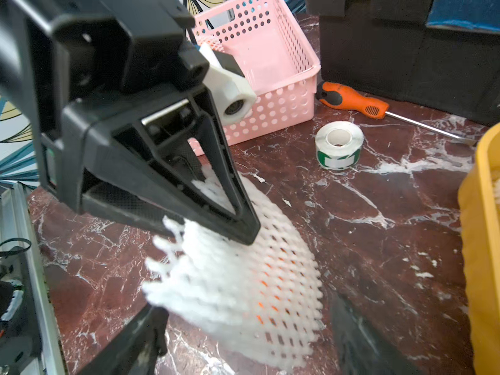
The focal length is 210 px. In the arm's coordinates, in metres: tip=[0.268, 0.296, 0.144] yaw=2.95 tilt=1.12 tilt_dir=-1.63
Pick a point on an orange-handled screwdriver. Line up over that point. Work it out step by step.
Orange-handled screwdriver: at (336, 95)
Where the gripper would land: (249, 305)
Error right in the image ≈ 0.104 m
Error up in the image ≈ 0.256 m
Image right, in the arm's axes = (cos(yaw), sin(yaw)) = (cos(2.95), sin(2.95)) = (-0.982, 0.190)
Image up, in the arm's axes = (-sin(yaw), cos(yaw)) = (-0.190, -0.982)
Move = error right × image right + error up × image up = 0.104 × (-0.982, 0.190) + 0.256 × (-0.190, -0.982) = (-0.151, -0.232) m
Goal = tip + move = (0.268, 0.296) + (-0.151, -0.232) = (0.117, 0.064) m
Length of the move = √((-0.151)² + (-0.232)²) = 0.277 m
Already lined up (within 0.02 m)? 0.277 ≥ 0.02, so no
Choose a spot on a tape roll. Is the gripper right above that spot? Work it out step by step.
Tape roll: at (338, 138)
Where the gripper would land: (249, 305)
Error right in the image ≈ 0.090 m
Error up in the image ≈ 0.184 m
Image right, in the arm's axes = (cos(yaw), sin(yaw)) = (cos(2.95), sin(2.95)) = (-0.982, 0.190)
Image up, in the arm's axes = (-sin(yaw), cos(yaw)) = (-0.190, -0.982)
Move = error right × image right + error up × image up = 0.090 × (-0.982, 0.190) + 0.184 × (-0.190, -0.982) = (-0.123, -0.164) m
Goal = tip + move = (0.268, 0.296) + (-0.123, -0.164) = (0.145, 0.132) m
Length of the move = √((-0.123)² + (-0.164)²) = 0.205 m
Lined up (within 0.02 m)? 0.205 ≥ 0.02, so no
